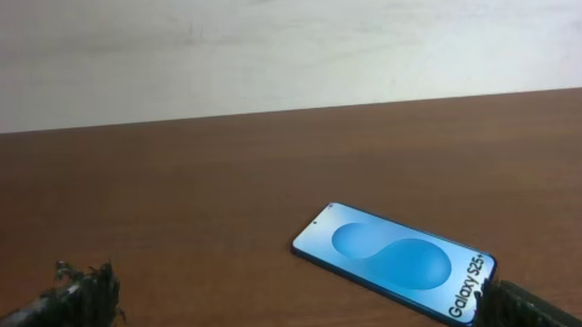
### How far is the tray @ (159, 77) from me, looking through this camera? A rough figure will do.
not in the image

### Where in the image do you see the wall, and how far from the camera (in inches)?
(282, 26), 22 inches

